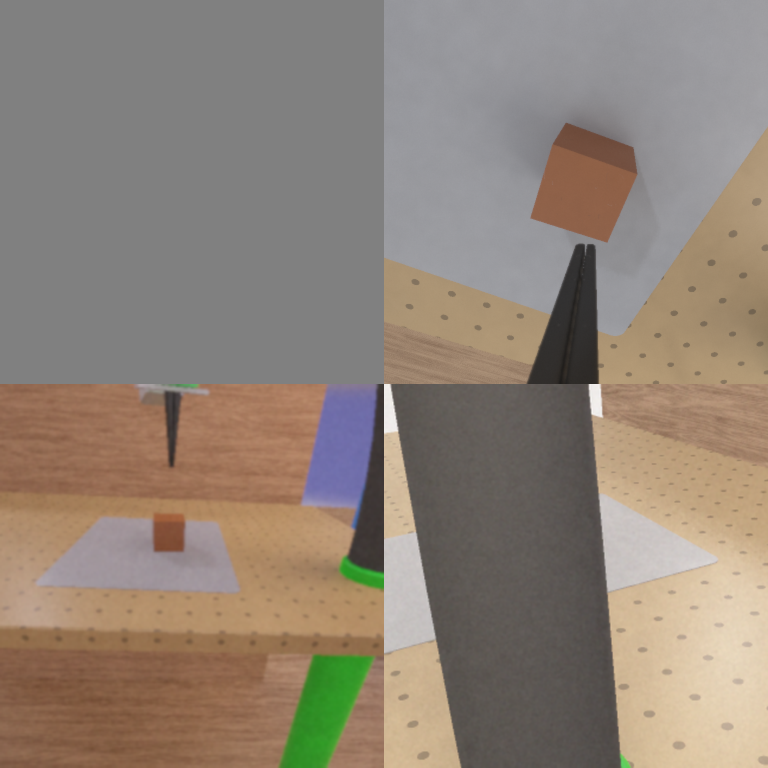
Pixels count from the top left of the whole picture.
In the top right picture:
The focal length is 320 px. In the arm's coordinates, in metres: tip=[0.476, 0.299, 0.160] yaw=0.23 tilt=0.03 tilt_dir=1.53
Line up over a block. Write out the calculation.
Block: at (585, 183)
Where the gripper would land: (597, 171)
Offset right in the picture ~ -0.007 m
Offset up in the picture ~ -0.008 m
Picture right, in the arm's axes = (cos(yaw), sin(yaw)) = (cos(0.23), sin(0.23)) = (0.974, 0.228)
Picture up, in the arm's axes = (-sin(yaw), cos(yaw)) = (-0.228, 0.974)
Move = offset right * picture right + offset up * picture up = -0.007 * (0.974, 0.228) + (-0.008) * (-0.228, 0.974) = (-0.005, -0.009) m
New position = tip + move = (0.476, 0.299) + (-0.005, -0.009) = (0.471, 0.290) m
Distance to move = sqrt((-0.005)**2 + (-0.009)**2) = 0.010 m
Lined up already (within 0.02 m)? 0.010 < 0.02, so yes
